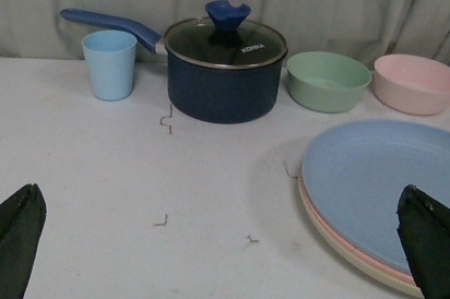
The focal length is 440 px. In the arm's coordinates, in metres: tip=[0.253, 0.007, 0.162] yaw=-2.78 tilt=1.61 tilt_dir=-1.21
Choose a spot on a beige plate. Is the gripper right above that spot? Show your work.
Beige plate: at (369, 268)
Spot straight below the gripper: below the image
Gap right in the image ≈ 0.167 m
Gap up in the image ≈ 0.176 m
Image right, in the arm's axes = (cos(yaw), sin(yaw)) = (cos(-2.78), sin(-2.78)) = (-0.935, -0.354)
Image up, in the arm's axes = (-sin(yaw), cos(yaw)) = (0.354, -0.935)
Move = gap right × image right + gap up × image up = 0.167 × (-0.935, -0.354) + 0.176 × (0.354, -0.935) = (-0.094, -0.224) m
New position = tip + move = (0.253, 0.007) + (-0.094, -0.224) = (0.159, -0.217) m
Distance to move = √((-0.094)² + (-0.224)²) = 0.243 m
Lined up (within 0.02 m)? 0.243 ≥ 0.02, so no
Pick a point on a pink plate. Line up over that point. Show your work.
Pink plate: at (336, 236)
Spot straight below the gripper: below the image
Gap right in the image ≈ 0.144 m
Gap up in the image ≈ 0.199 m
Image right, in the arm's axes = (cos(yaw), sin(yaw)) = (cos(-2.78), sin(-2.78)) = (-0.935, -0.354)
Image up, in the arm's axes = (-sin(yaw), cos(yaw)) = (0.354, -0.935)
Move = gap right × image right + gap up × image up = 0.144 × (-0.935, -0.354) + 0.199 × (0.354, -0.935) = (-0.064, -0.237) m
New position = tip + move = (0.253, 0.007) + (-0.064, -0.237) = (0.189, -0.230) m
Distance to move = √((-0.064)² + (-0.237)²) = 0.245 m
Lined up already (within 0.02 m)? 0.245 ≥ 0.02, so no
